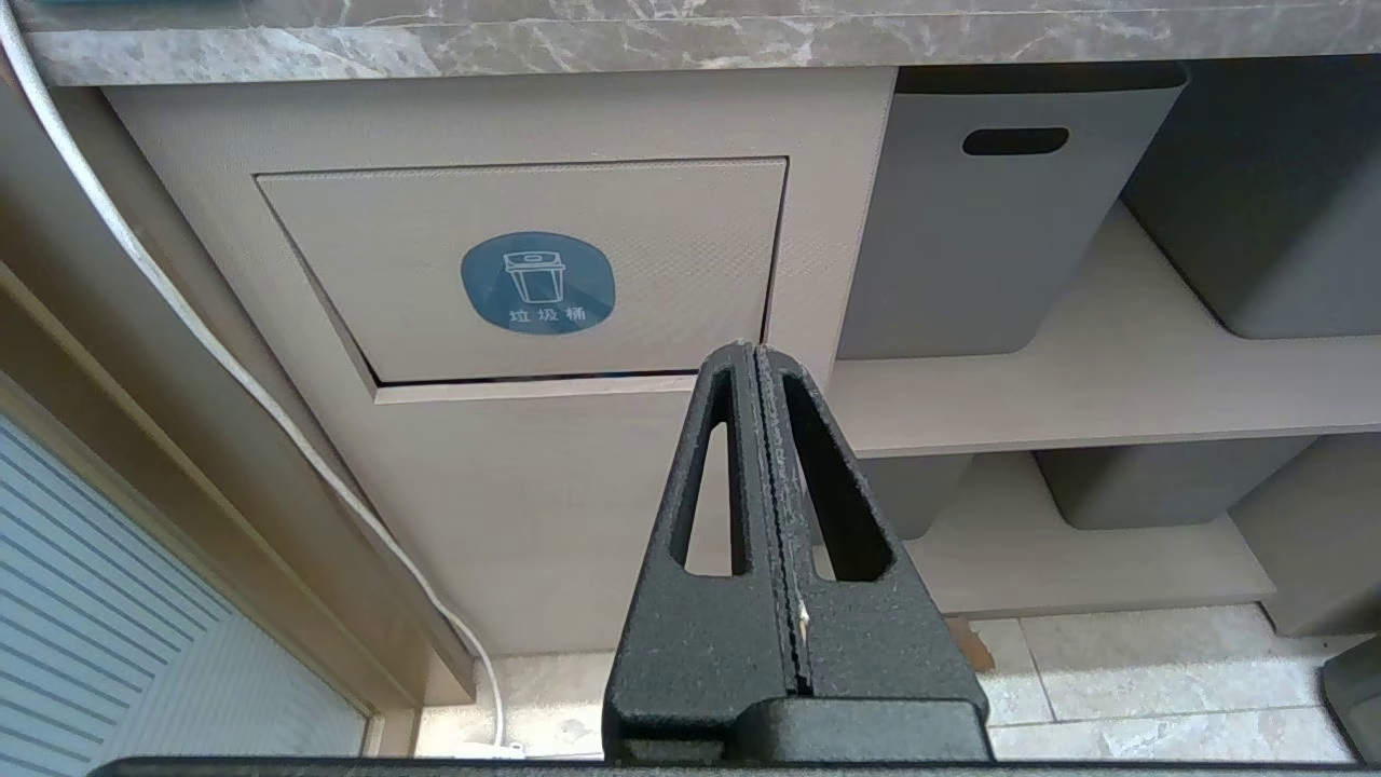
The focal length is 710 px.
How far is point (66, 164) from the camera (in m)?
0.34
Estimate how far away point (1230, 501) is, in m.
1.00
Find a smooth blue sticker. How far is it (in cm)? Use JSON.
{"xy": [534, 273], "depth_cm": 46.4}
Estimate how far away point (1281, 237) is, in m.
0.68
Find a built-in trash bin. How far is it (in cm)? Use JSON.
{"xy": [1014, 144], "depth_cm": 54.5}
